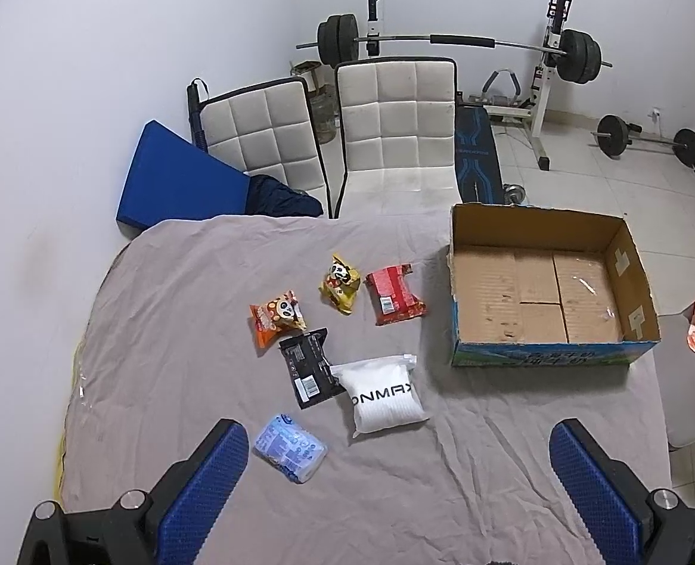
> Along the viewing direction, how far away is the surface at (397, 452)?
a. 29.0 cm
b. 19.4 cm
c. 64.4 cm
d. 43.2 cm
d. 43.2 cm
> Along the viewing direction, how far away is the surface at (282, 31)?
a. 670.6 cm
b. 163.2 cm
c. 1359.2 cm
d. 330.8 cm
b. 163.2 cm
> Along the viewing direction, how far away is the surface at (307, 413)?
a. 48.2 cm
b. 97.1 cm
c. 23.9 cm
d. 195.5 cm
a. 48.2 cm
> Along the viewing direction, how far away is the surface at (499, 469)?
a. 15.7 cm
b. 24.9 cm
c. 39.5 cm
c. 39.5 cm
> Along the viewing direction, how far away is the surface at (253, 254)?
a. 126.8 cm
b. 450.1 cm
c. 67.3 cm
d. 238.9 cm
c. 67.3 cm
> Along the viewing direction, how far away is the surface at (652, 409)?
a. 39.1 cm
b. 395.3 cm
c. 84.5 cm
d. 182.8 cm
a. 39.1 cm
